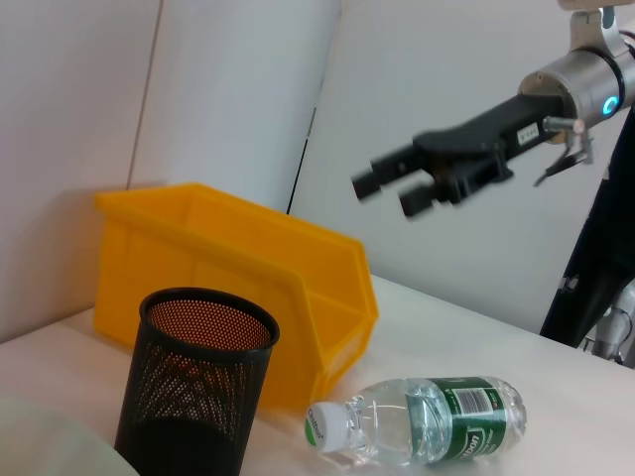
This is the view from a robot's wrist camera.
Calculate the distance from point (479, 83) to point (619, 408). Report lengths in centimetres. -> About 42.3 centimetres apart.
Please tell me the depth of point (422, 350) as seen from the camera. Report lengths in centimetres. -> About 64.5 centimetres from the camera.
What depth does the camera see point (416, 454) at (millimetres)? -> It's about 419 millimetres away.
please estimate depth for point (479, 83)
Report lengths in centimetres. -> I'd estimate 79.3 centimetres.
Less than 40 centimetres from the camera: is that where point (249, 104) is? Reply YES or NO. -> NO
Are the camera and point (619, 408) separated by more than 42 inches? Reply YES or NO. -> NO
